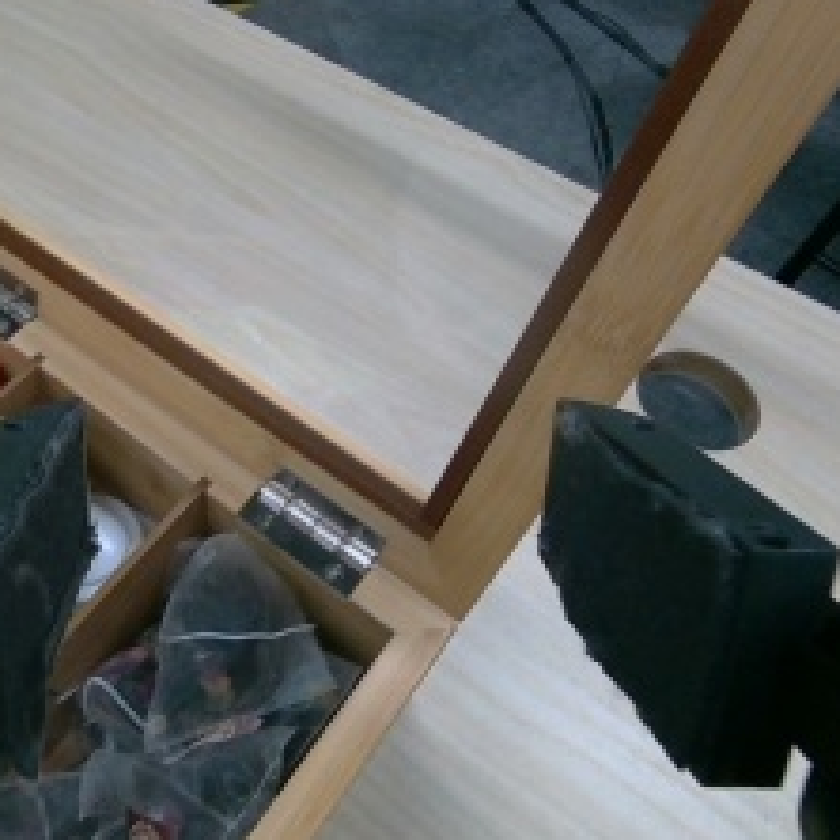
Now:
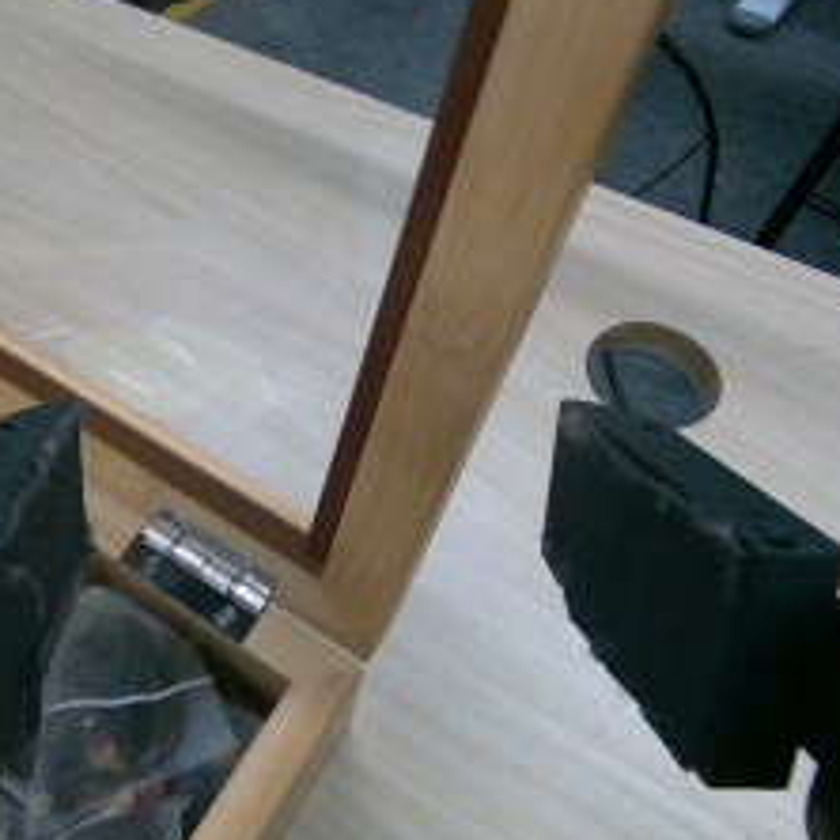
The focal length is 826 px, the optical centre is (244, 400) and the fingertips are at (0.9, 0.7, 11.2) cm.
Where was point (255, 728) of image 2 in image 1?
[355, 672]
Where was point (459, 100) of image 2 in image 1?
[655, 133]
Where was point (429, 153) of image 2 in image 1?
[618, 174]
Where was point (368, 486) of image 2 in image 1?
[498, 459]
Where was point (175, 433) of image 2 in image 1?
[296, 402]
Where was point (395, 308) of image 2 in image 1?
[557, 302]
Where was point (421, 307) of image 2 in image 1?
[583, 304]
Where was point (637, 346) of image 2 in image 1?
[680, 373]
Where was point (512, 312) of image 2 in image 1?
[665, 316]
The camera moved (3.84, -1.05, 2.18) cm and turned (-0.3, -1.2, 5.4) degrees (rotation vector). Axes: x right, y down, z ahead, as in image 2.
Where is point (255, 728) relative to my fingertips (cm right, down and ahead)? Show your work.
Same point in image 1: (355, 672)
Lens distortion: small
With the camera's turn undone = (355, 672) rotated by (0.3, 1.2, -5.4) degrees = (397, 656)
Shift in x = 397 - 255 = 142 px
Pixels from centre = 397 - 244 = 153 px
Depth = (focal length * move right - pixels from centre * move ahead) / shift = (826 * 3.84 - 153 * 2.18) / 142 = (3171.84 - 333.54) / 142 = 2838.3 / 142 = 20.0 cm
Right of the camera = (x - centre x) * depth / focal length = (255 - 244) * 20.0 / 826 = 0.3 cm
Down from the camera = (y - centre y) * depth / focal length = (728 - 400) * 20.0 / 826 = 7.9 cm
From the fingertips = (right, down, depth) - fingertips = (0.3, 7.9, 20.0) - (0.9, 0.7, 11.2) = (-0.6, 7.2, 8.8) cm
Between the fingers? no
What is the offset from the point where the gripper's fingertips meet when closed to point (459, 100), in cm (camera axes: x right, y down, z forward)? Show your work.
Same point in image 1: (655, 133)
Lens distortion: small
With the camera's turn undone = (655, 133) rotated by (0.3, 1.2, -5.4) degrees = (650, 87)
Shift in x = 650 - 459 = 191 px
Pixels from centre = 650 - 244 = 406 px
Depth = (focal length * move right - pixels from centre * move ahead) / shift = (826 * 3.84 - 406 * 2.18) / 191 = (3171.84 - 885.08) / 191 = 2286.76 / 191 = 12.0 cm
Right of the camera = (x - centre x) * depth / focal length = (459 - 244) * 12.0 / 826 = 3.1 cm
Down from the camera = (y - centre y) * depth / focal length = (100 - 400) * 12.0 / 826 = -4.4 cm
From the fingertips = (right, down, depth) - fingertips = (3.1, -4.4, 12.0) - (0.9, 0.7, 11.2) = (2.2, -5.1, 0.8) cm
Between the fingers? no
